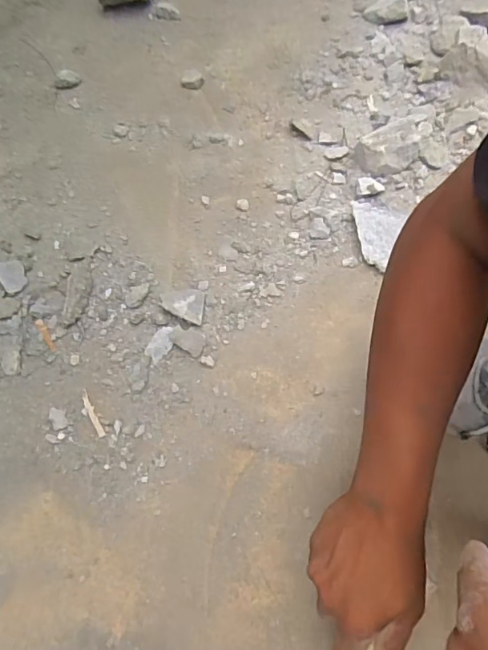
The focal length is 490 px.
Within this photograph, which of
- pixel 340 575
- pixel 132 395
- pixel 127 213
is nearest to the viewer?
pixel 340 575

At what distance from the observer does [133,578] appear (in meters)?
0.461

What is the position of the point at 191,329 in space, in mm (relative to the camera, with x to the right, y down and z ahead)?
(-60, 5, 546)

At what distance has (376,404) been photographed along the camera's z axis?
13.76 inches

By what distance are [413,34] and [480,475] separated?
2.223 ft

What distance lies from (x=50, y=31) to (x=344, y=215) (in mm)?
561

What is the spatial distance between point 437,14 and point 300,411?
2.323ft

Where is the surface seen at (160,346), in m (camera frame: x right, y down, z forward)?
(-0.093, 0.024, 0.541)

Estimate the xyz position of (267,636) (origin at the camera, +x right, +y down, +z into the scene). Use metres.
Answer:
(0.021, 0.288, 0.448)

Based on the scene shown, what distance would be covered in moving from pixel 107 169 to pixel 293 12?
422 millimetres

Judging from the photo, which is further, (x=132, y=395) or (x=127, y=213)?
(x=127, y=213)

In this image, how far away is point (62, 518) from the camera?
0.477 m

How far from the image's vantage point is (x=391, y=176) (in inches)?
25.21

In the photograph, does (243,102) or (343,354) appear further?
(243,102)

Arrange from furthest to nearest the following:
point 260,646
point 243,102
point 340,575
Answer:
point 243,102 > point 260,646 > point 340,575

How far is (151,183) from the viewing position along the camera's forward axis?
0.645 m

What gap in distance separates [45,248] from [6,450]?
0.804 feet

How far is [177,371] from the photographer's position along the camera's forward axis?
1.771 feet

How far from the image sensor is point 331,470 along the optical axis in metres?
0.506

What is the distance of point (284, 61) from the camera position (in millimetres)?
752

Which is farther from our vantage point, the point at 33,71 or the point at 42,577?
the point at 33,71

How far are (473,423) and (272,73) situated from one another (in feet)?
1.892

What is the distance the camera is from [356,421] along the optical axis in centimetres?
52.8
